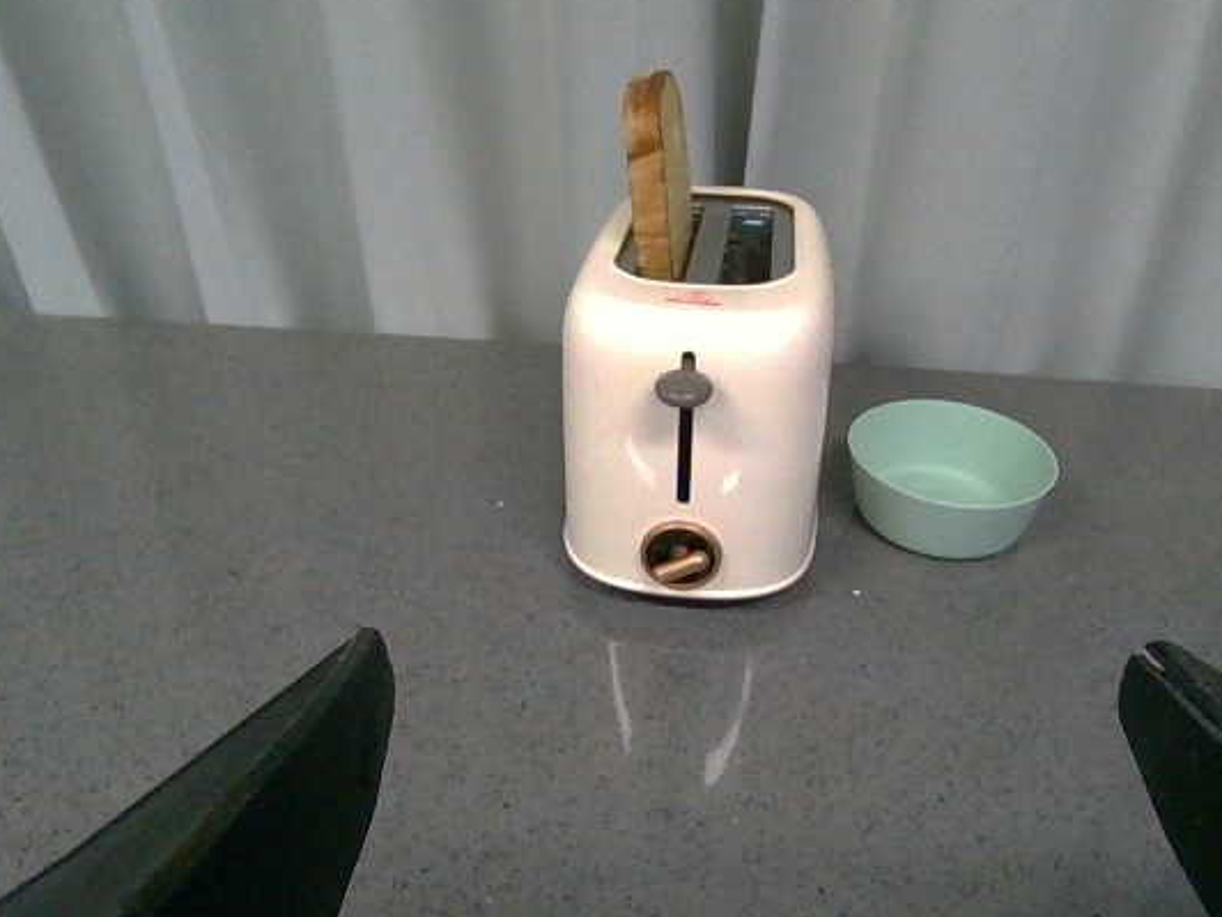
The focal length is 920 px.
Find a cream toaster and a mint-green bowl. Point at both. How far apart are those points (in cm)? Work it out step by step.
Cream toaster: pixel (697, 375), depth ≈ 38.4 cm
Mint-green bowl: pixel (952, 479), depth ≈ 58.7 cm
Difference across the image ≈ 17.6 cm
Depth difference = 58.7 − 38.4 = 20.3 cm
Straight-line distance = √(difference across the image² + depth difference²) = √(17.6² + 20.3²) = 26.9 cm
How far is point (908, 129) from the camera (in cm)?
64.6
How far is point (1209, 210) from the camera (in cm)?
65.3
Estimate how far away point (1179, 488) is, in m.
0.593
